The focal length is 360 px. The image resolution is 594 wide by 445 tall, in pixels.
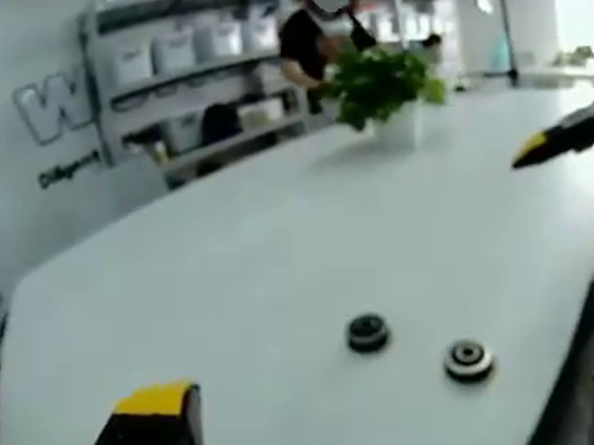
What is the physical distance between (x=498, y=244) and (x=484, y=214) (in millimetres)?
100

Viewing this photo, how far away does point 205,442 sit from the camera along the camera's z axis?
0.921ft

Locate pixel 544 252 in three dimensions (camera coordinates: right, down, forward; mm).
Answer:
(304, 40, 373)

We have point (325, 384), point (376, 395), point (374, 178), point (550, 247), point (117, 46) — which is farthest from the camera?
point (117, 46)

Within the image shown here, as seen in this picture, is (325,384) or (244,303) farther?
(244,303)

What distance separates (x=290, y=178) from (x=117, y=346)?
0.628m

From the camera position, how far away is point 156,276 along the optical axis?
626 millimetres

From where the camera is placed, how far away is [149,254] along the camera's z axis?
73.7 cm

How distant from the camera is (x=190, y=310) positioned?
49.3 centimetres

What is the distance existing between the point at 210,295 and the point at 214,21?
106.76 inches

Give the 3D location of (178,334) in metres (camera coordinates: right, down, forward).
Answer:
(-0.163, 0.143, 0.447)

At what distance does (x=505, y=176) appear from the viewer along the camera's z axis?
0.613 meters

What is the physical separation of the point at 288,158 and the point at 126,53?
1424mm

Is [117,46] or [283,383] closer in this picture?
[283,383]

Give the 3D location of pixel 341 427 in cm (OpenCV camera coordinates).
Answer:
(2.7, 16.8, 26.2)

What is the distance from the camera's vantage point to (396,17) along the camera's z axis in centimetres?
320.5

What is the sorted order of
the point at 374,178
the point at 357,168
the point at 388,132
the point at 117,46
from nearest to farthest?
the point at 374,178 → the point at 357,168 → the point at 388,132 → the point at 117,46

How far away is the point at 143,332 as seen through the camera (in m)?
0.473

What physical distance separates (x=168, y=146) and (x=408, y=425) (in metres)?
2.432

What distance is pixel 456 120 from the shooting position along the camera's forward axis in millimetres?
1141

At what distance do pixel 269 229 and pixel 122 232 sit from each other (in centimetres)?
53.0

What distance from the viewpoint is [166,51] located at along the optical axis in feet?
6.359

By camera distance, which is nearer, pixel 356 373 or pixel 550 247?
pixel 356 373
